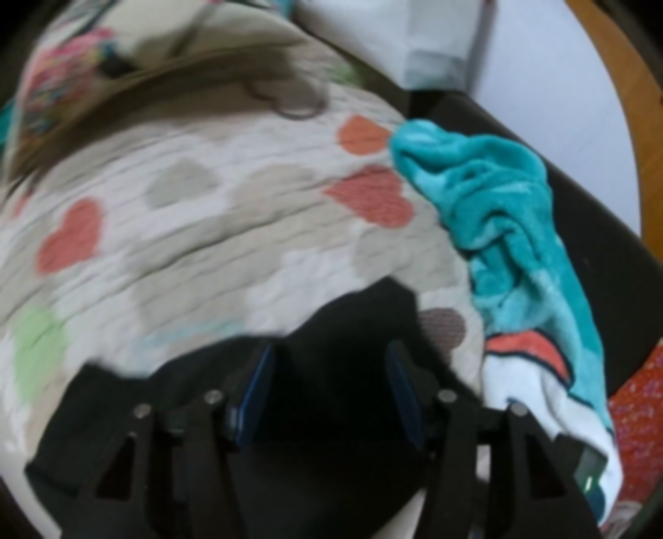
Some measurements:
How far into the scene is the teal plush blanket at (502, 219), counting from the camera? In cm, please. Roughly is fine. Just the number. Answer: 19
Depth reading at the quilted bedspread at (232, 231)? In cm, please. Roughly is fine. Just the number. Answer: 20
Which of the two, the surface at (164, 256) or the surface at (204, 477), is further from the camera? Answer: surface at (164, 256)
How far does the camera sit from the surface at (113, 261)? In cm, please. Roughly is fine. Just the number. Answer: 16
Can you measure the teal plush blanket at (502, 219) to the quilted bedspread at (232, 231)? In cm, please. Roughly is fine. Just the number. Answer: 24
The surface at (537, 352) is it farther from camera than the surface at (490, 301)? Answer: Nope
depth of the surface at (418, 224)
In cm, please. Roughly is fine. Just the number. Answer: 26
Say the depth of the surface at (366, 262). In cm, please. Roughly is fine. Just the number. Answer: 23
